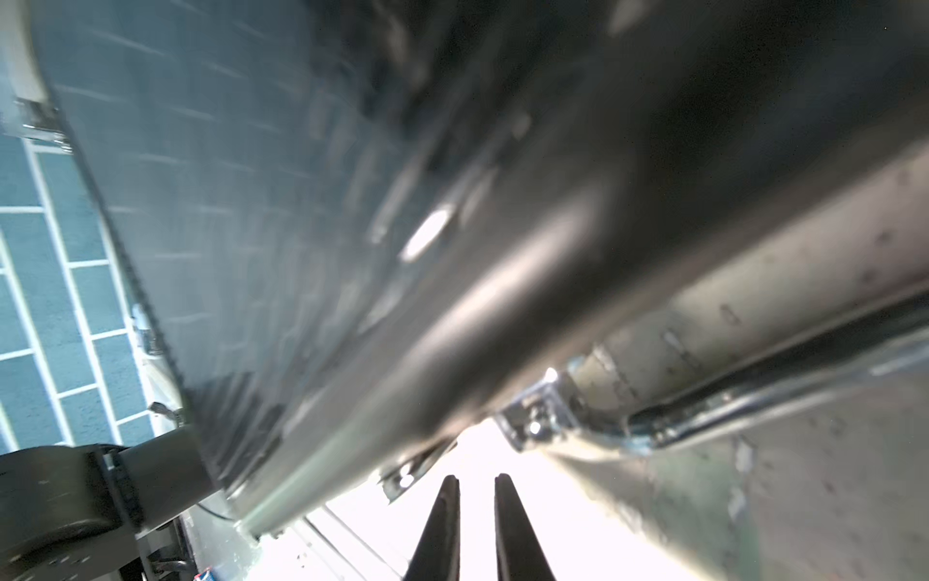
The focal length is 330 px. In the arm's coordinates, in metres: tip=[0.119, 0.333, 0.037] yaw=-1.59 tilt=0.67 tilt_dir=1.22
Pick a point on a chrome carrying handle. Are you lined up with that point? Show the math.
Chrome carrying handle: pixel (755, 407)
Going straight down, the gripper lands at: (508, 435)
Gap right in the picture ~ 0.059 m
Gap up in the picture ~ 0.033 m
Picture right, in the arm's axes = (cos(yaw), sin(yaw)) = (cos(-1.59), sin(-1.59)) = (-0.019, -1.000)
Picture up, in the arm's axes = (-sin(yaw), cos(yaw)) = (1.000, -0.019)
Move = gap right * picture right + gap up * picture up = 0.059 * (-0.019, -1.000) + 0.033 * (1.000, -0.019) = (0.032, -0.060) m
Goal = tip + move = (0.119, 0.333) + (0.032, -0.060) = (0.151, 0.273) m
Distance to move = sqrt(0.032**2 + (-0.060)**2) = 0.068 m
Lined up (within 0.02 m)? 0.068 >= 0.02, so no
